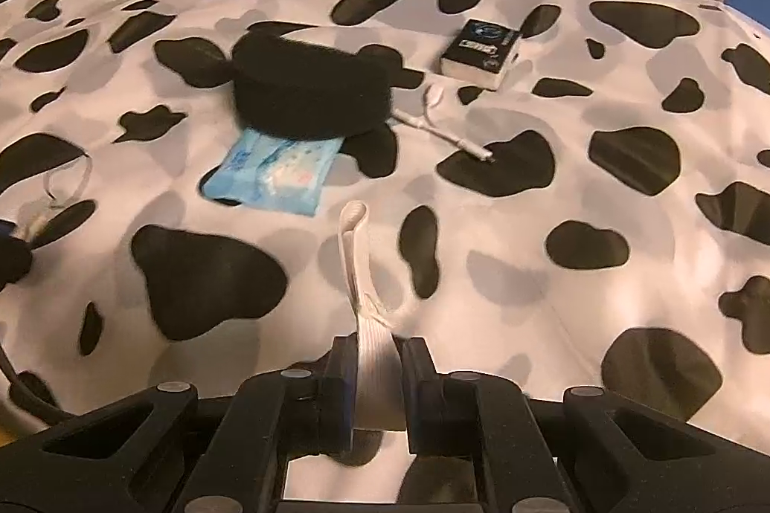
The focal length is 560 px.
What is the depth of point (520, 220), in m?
0.333
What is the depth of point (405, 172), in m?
0.368
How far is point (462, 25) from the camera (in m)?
0.500
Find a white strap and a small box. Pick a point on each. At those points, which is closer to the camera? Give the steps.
White strap: pixel (380, 390), depth ≈ 12.4 cm
Small box: pixel (480, 55), depth ≈ 43.7 cm
Compare the depths: 12.4 < 43.7
Closer to the camera: white strap
